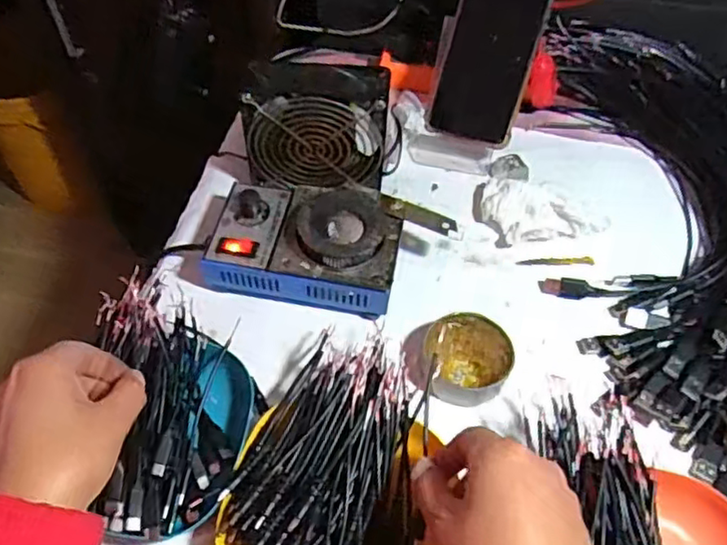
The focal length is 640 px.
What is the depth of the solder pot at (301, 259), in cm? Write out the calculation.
Opposite edges: (214, 227), (396, 260)
Actual size: about 15.1 cm
Apparent size = sqrt((396 - 214)^2 + (260 - 227)^2) = 185 px
Depth = focal length * actual size / apparent size = 640 * 15.1 / 185 = 52.2 cm
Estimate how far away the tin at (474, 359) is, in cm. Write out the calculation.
Opposite edges: (468, 311), (468, 407)
Actual size: about 7.1 cm
Apparent size = 407 - 311 = 96 px
Depth = focal length * actual size / apparent size = 640 * 7.1 / 96 = 47.3 cm
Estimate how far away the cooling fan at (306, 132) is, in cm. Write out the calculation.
Opposite edges: (240, 113), (388, 113)
Actual size: about 12.5 cm
Apparent size = 388 - 240 = 148 px
Depth = focal length * actual size / apparent size = 640 * 12.5 / 148 = 54.1 cm
